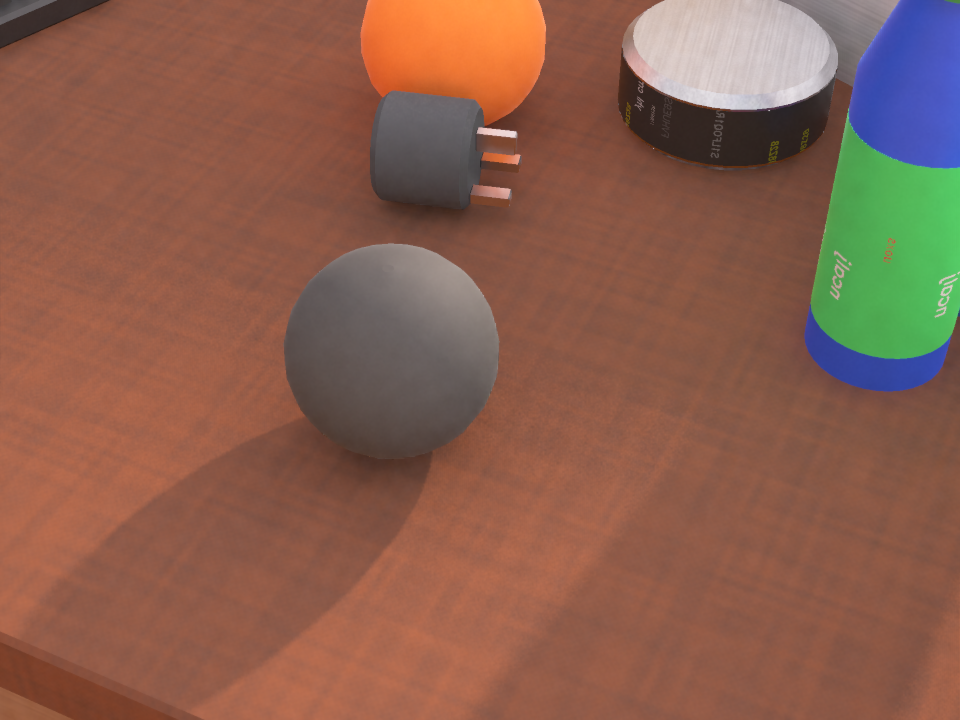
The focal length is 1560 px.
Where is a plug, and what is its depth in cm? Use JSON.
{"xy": [438, 152], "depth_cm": 56.2}
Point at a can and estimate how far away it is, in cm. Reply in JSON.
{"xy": [726, 81], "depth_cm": 59.2}
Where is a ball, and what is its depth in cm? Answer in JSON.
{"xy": [391, 351], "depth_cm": 45.0}
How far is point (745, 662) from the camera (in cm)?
43.9
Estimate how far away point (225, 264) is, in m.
0.57
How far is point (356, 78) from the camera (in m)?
0.66
